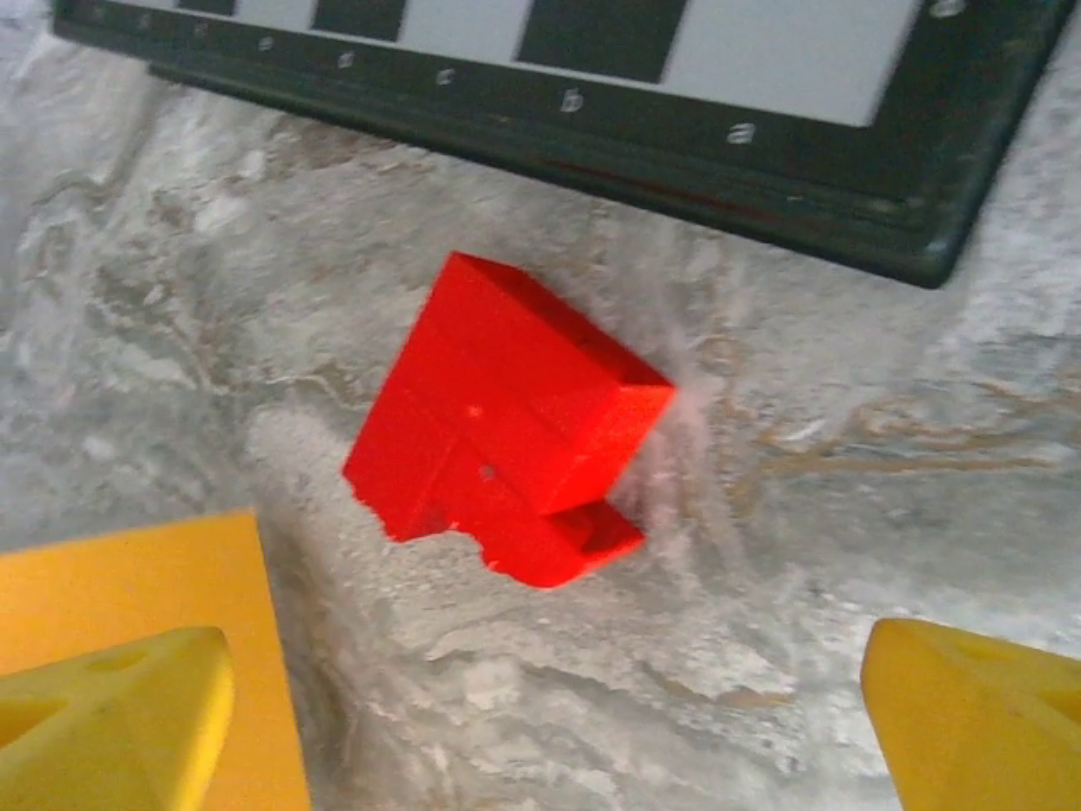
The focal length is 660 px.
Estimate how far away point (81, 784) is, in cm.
6.6
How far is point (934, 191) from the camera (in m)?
0.105
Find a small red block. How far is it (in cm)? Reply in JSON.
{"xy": [509, 424], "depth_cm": 16.4}
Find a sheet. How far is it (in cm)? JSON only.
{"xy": [144, 583], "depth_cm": 20.8}
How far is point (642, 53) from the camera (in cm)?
13.4
